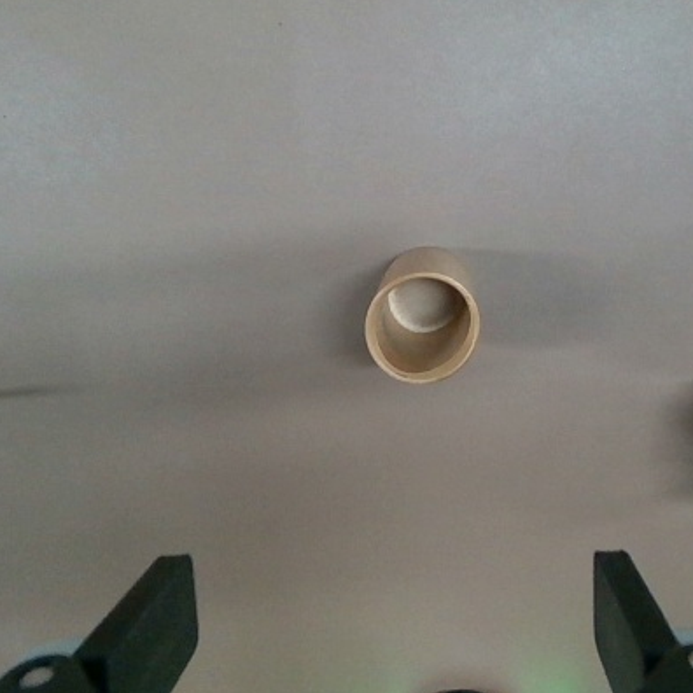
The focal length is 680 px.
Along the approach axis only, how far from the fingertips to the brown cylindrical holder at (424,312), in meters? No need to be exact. 0.42 meters more.
